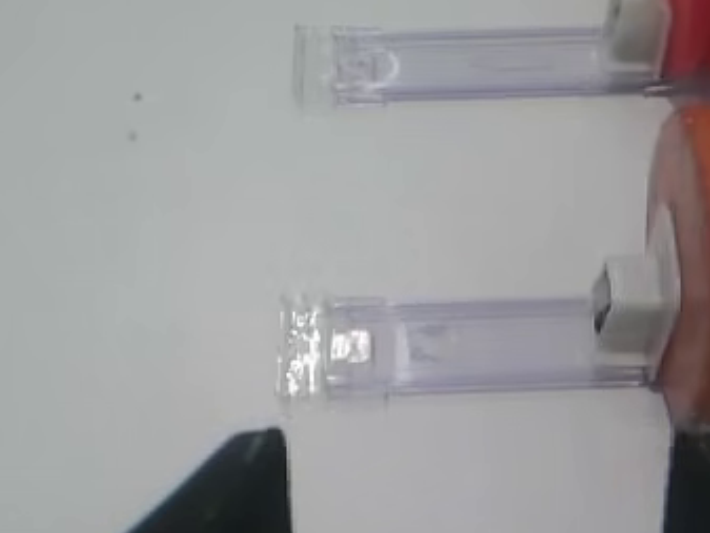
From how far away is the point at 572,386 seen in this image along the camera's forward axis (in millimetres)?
341

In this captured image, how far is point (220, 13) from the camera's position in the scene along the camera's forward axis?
1.441 ft

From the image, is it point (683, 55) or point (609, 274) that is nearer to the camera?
point (609, 274)

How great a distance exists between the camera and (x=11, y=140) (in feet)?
1.358

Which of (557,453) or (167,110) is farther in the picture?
(167,110)

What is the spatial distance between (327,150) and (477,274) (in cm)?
7.9

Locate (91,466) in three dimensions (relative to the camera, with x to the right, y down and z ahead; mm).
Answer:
(-83, 64, 345)

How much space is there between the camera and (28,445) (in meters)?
0.351

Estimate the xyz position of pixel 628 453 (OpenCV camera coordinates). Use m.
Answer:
(0.089, 0.061, 0.330)

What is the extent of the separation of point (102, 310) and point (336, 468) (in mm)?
102

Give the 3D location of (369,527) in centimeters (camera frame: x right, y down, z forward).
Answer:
(0.5, 8.1, 32.6)

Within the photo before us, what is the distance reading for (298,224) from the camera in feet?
1.260

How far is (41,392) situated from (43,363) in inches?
0.43

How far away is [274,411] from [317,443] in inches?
0.72

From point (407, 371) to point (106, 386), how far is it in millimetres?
100

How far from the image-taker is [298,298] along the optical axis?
0.369 meters

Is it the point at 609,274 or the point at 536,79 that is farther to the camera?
the point at 536,79

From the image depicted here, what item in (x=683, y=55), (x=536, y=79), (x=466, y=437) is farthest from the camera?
(x=536, y=79)

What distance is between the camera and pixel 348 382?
351 mm

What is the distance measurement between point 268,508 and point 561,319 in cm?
25.9

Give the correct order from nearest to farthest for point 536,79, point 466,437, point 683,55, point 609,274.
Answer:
point 609,274 → point 466,437 → point 683,55 → point 536,79

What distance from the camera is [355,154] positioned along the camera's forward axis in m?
0.398

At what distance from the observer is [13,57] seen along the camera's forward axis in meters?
0.436
